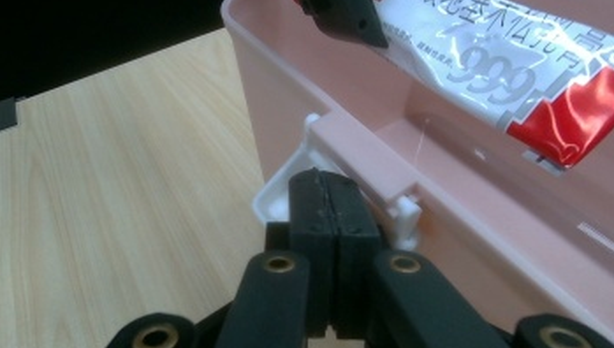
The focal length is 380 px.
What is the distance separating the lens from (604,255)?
21.4cm

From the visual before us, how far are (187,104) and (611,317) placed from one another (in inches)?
12.00

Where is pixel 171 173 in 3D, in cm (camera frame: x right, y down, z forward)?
(-9.6, -0.1, 26.5)

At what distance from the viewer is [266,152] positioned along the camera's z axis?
0.199 metres

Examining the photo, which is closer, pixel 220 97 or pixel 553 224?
pixel 553 224

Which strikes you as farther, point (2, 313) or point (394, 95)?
point (394, 95)

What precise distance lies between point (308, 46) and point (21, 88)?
39.6 cm

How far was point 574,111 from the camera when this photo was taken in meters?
0.086

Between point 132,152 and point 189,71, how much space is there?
105 mm

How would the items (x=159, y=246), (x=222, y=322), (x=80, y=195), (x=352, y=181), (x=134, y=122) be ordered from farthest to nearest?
(x=134, y=122) > (x=80, y=195) > (x=159, y=246) > (x=352, y=181) > (x=222, y=322)

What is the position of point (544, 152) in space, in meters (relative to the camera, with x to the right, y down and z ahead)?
(0.052, -0.005, 0.088)

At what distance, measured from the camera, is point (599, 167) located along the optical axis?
0.217 metres

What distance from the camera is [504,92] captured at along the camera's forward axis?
94mm

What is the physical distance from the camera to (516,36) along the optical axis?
9.6cm

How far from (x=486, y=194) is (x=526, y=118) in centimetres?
16.9

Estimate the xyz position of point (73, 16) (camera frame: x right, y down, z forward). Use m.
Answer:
(-0.255, -0.171, 0.400)

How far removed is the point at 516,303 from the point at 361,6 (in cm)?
8.3

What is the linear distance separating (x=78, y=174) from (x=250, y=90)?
17.7 cm

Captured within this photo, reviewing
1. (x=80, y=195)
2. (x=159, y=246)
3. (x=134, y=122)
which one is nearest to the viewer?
(x=159, y=246)

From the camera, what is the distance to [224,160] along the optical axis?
27.2 cm

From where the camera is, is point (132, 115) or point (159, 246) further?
point (132, 115)

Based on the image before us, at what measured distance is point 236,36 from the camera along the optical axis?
14.5 centimetres

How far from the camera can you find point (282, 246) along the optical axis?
0.076m
